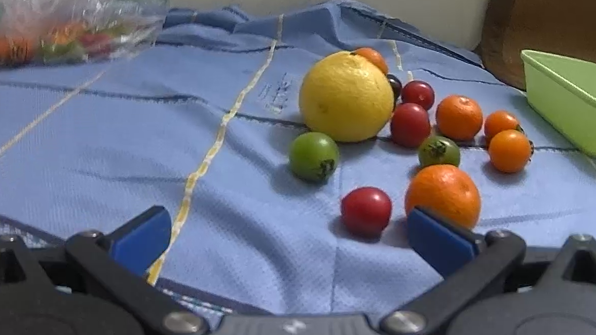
The green tomato at pixel 314,156 measures 0.03 meters across.
As the crow flies, the red tomato at pixel 410,124 to the large yellow citrus at pixel 345,95 is 0.06 meters.
Of the red tomato at pixel 410,124 and the green tomato at pixel 314,156, the more distant from the viewpoint is the red tomato.
